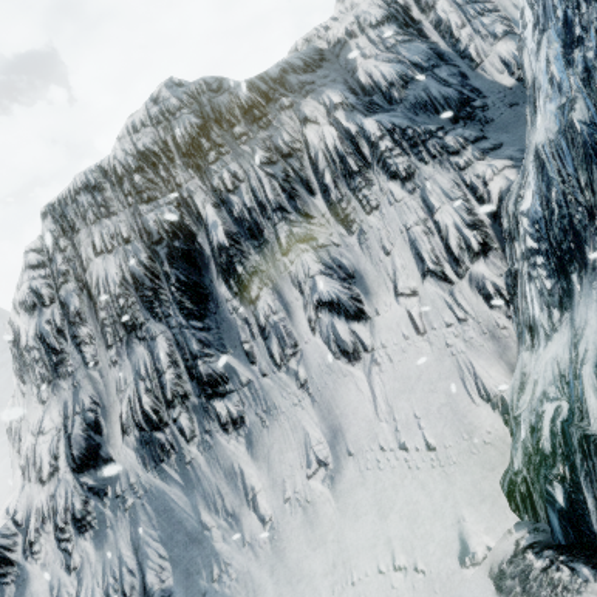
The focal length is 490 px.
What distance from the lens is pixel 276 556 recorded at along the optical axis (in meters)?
4.63

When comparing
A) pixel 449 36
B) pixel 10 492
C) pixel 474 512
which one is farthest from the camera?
pixel 449 36

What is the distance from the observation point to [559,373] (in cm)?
367

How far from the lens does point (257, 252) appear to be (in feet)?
21.3

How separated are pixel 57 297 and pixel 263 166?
10.8 ft

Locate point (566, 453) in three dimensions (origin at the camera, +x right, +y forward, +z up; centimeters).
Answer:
(192, 341, -111)

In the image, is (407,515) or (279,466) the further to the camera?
(279,466)

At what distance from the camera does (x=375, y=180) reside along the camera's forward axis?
246 inches

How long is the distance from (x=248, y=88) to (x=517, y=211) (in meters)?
4.53

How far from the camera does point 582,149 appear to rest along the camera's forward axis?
3.88m

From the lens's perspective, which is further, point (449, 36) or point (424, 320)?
point (449, 36)

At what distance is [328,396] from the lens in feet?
17.8

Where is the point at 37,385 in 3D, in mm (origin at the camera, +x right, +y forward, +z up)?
(-3359, 6602, -1141)

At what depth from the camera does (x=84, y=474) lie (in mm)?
5756

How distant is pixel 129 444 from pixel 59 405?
1.26m

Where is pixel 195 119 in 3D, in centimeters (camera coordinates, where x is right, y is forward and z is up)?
(-147, 733, 258)

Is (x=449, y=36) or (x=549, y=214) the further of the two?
(x=449, y=36)

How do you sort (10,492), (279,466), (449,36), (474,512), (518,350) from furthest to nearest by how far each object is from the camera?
1. (449,36)
2. (10,492)
3. (279,466)
4. (518,350)
5. (474,512)

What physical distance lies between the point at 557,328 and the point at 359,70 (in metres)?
5.38

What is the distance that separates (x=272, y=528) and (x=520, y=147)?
5.17 metres

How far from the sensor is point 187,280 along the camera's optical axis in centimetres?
649

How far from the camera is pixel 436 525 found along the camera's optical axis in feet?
13.2

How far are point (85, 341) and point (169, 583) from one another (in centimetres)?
322
